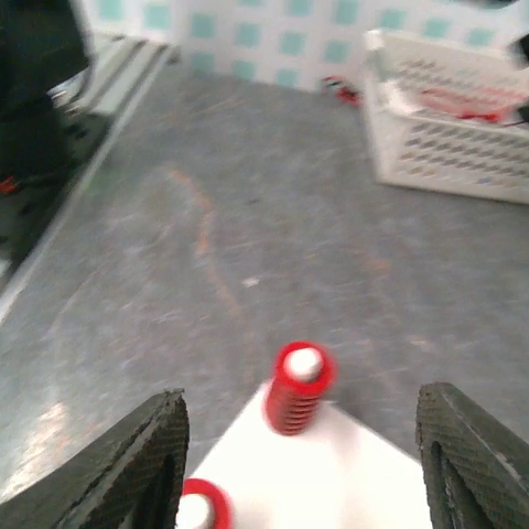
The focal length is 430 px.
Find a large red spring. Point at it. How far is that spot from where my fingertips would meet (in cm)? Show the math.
Where the fingertips would meet: at (291, 410), depth ≈ 9.6 cm
Large red spring: at (304, 368), depth ≈ 20.2 cm
Forward = object depth - fingertip depth = 20.2 - 9.6 = 10.6 cm
Right of the fingertips ≈ 0.7 cm
Down from the fingertips ≈ 1.7 cm
Total distance = √(forward² + right² + down²) = √(10.6² + 0.7² + 1.7²) = 10.8 cm
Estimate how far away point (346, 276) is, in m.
0.346
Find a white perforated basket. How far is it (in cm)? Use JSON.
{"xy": [427, 149], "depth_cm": 40.3}
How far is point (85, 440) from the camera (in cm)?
23.3
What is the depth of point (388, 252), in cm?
37.2
